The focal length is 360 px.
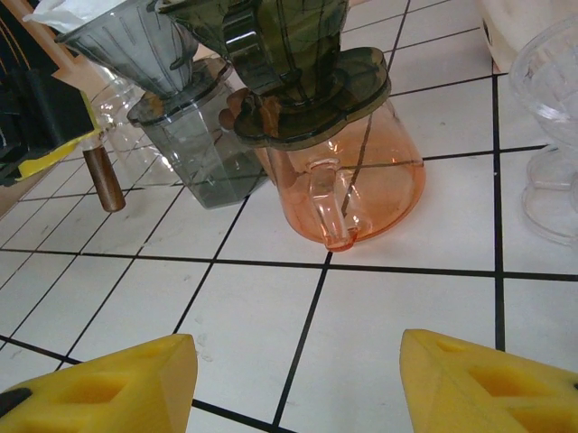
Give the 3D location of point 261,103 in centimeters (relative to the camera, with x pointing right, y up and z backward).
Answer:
(-1.7, 7.2, -22.0)

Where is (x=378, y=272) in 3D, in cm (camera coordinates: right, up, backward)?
(5.5, -3.2, -21.6)

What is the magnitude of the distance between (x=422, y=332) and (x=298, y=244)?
0.177 metres

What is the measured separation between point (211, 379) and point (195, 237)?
5.43 inches

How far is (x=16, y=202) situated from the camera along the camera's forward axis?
23.81 inches

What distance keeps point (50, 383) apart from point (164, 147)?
0.795 feet

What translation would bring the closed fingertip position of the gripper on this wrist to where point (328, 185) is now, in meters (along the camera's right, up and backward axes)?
(0.018, 0.052, -0.088)

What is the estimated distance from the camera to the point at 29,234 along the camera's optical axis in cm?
48.4

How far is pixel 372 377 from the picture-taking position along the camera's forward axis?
6.97 inches

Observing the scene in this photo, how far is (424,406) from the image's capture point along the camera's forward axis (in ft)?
0.258

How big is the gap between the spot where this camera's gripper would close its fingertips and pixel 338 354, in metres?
0.109

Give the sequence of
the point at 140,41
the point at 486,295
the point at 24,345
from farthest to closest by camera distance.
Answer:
1. the point at 24,345
2. the point at 140,41
3. the point at 486,295

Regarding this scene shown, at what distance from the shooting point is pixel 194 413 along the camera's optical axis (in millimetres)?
203

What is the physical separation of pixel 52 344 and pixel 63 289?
6.9 centimetres

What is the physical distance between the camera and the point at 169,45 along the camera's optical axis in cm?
23.9

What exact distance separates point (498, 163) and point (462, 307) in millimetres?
109

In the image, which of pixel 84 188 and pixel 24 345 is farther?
pixel 84 188

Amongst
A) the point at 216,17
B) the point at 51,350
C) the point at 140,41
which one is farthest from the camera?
the point at 51,350

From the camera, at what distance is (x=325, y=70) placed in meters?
0.183

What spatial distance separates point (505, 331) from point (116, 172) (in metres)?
0.496

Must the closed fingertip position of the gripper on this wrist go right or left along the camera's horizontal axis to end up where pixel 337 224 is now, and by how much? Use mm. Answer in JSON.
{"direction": "right", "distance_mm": 23}

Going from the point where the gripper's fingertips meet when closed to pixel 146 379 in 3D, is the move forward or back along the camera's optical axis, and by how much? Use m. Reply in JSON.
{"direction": "back", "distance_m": 0.026}

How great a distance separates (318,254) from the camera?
0.246m

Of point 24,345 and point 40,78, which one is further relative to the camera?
point 24,345

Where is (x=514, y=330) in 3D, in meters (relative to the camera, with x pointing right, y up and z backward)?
(0.105, -0.052, -0.165)

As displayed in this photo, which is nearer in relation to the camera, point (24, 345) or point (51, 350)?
point (51, 350)

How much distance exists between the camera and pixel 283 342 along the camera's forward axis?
0.211 meters
